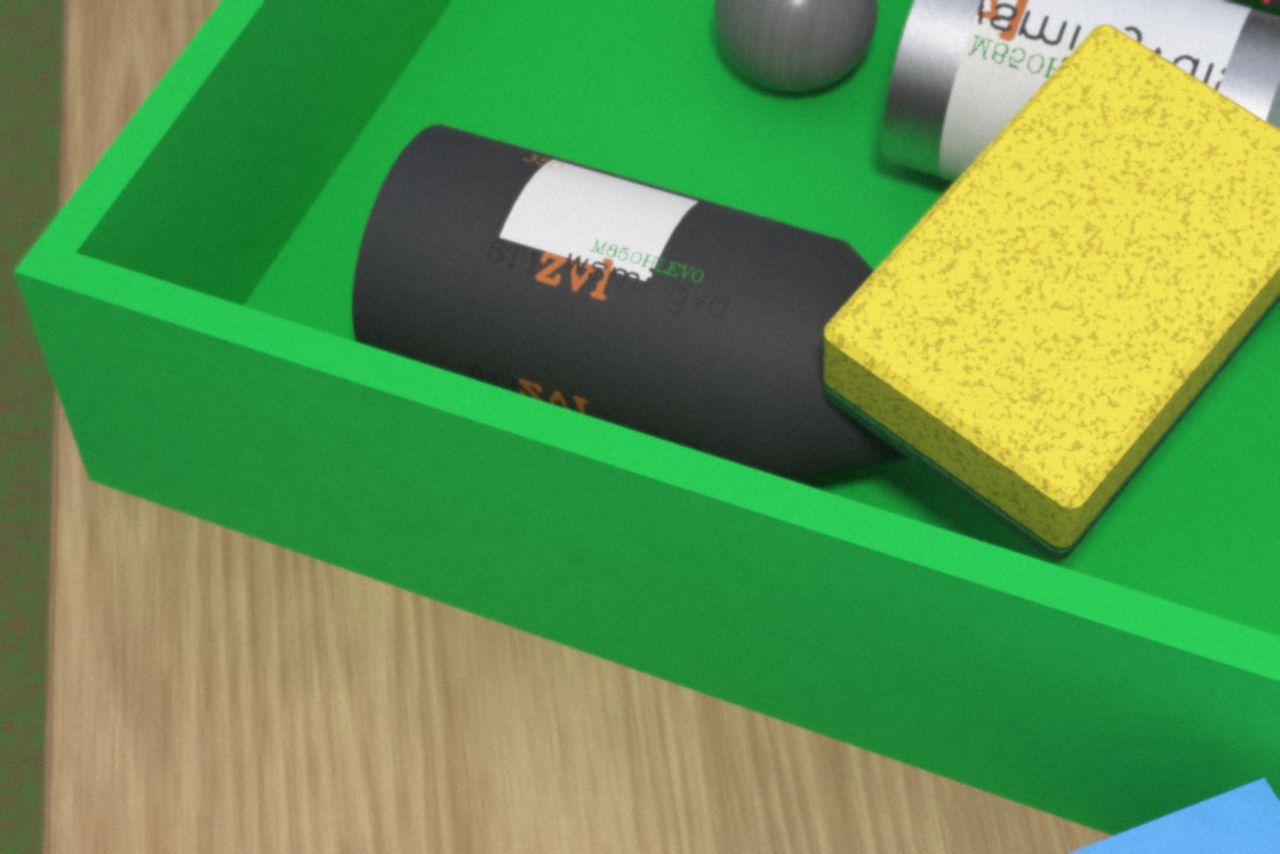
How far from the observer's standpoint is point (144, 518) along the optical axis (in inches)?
22.25

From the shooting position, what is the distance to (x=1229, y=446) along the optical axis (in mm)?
564

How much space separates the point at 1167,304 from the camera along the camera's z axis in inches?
19.29

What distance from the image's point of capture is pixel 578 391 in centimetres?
53.7

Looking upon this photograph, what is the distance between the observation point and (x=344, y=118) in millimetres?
624

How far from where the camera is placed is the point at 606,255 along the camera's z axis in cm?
52.9

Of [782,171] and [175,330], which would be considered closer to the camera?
[175,330]

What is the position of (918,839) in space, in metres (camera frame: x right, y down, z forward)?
(0.059, 0.087, 0.507)

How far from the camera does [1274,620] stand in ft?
1.752

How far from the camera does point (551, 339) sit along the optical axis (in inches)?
20.96

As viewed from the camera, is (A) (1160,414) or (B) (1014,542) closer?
(A) (1160,414)

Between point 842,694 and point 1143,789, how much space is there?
0.065 metres

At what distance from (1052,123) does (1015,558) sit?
10.4 centimetres

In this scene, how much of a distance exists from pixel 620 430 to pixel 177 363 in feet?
0.333

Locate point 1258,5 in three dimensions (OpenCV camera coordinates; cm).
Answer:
(16.8, -11.5, 65.5)

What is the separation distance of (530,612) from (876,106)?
7.22 inches

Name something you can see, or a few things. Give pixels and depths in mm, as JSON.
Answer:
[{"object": "sponge", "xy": [1069, 292], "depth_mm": 492}]

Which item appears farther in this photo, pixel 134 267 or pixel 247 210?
pixel 247 210
